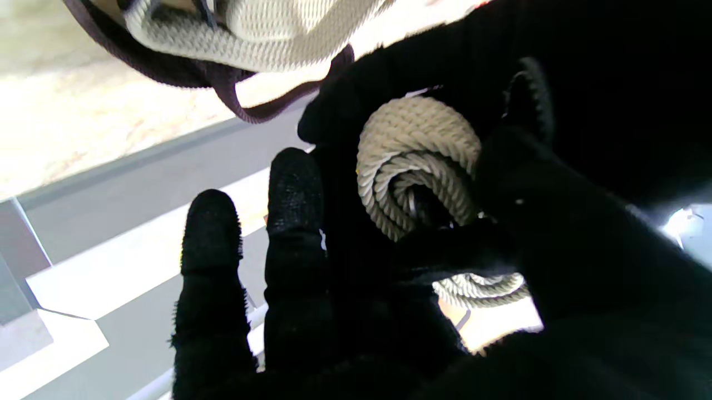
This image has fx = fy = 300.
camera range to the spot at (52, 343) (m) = 0.293
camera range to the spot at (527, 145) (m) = 0.075
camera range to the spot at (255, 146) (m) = 0.437
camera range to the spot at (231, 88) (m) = 0.220
